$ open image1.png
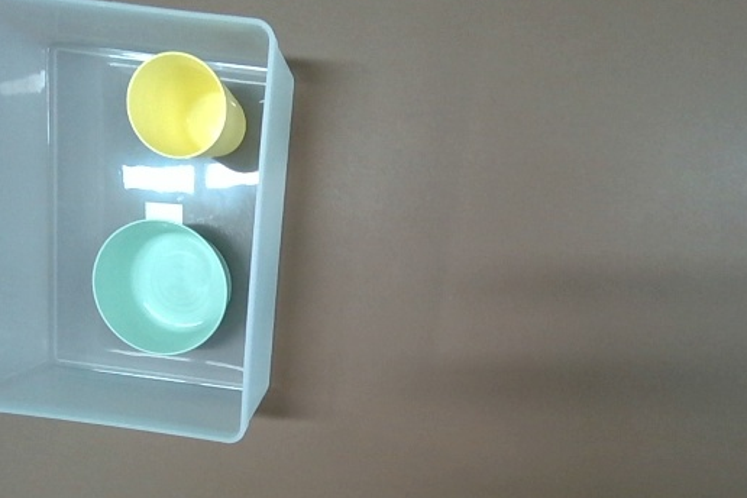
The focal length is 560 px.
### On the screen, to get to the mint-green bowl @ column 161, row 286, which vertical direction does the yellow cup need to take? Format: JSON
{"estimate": "down"}

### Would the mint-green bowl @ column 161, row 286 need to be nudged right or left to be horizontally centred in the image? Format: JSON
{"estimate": "right"}

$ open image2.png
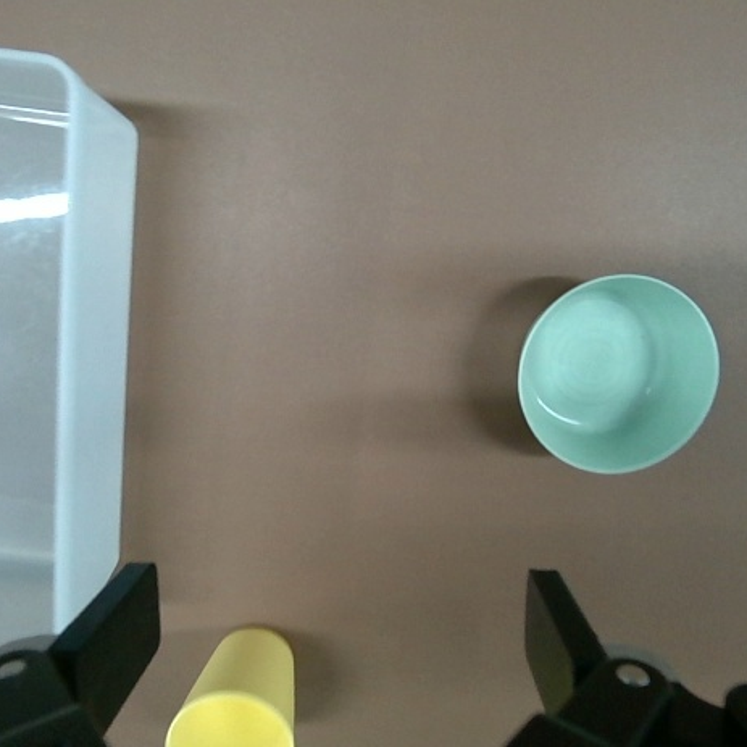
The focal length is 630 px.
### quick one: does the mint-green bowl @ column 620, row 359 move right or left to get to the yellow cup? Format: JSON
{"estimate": "left"}

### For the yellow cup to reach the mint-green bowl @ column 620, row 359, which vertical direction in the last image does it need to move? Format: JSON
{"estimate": "up"}

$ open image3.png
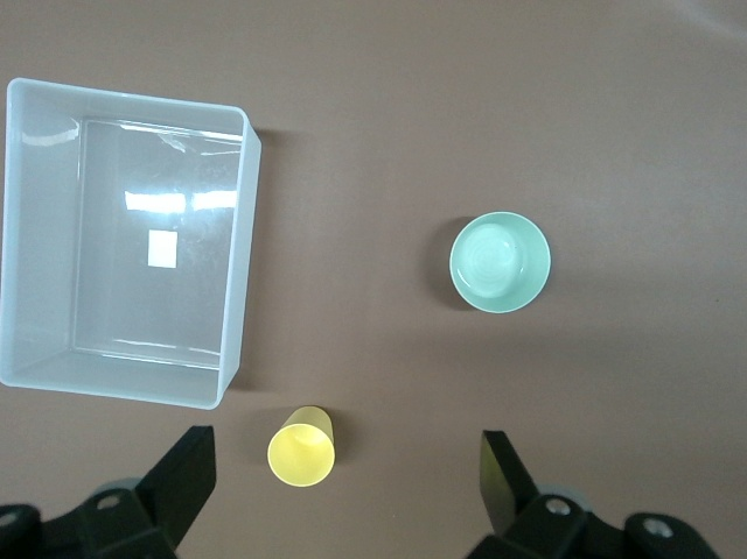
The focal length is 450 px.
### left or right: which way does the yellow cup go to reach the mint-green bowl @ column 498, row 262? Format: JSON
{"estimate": "right"}

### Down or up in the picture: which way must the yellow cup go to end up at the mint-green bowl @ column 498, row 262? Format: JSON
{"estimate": "up"}

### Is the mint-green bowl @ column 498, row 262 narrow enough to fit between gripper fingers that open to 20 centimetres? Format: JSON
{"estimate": true}

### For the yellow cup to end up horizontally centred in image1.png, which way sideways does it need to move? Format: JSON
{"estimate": "right"}

